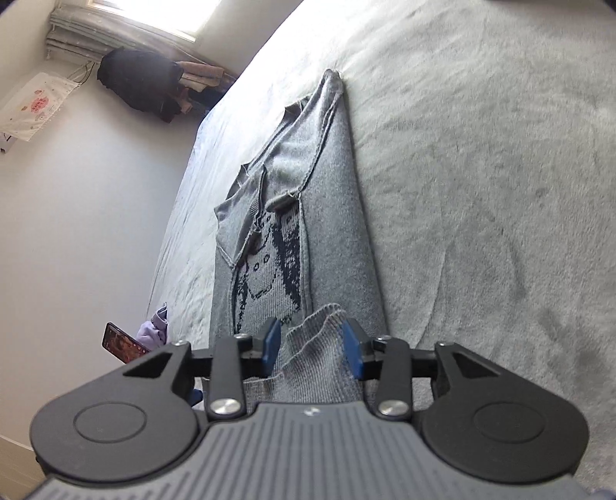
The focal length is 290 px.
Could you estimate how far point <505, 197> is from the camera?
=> Relative to the camera, point <505, 197> sits at a depth of 0.13 m.
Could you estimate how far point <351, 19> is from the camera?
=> Relative to the camera, point <351, 19> sits at a depth of 0.39 m.
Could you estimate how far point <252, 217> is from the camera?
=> Relative to the camera, point <252, 217> sits at a depth of 0.39 m.
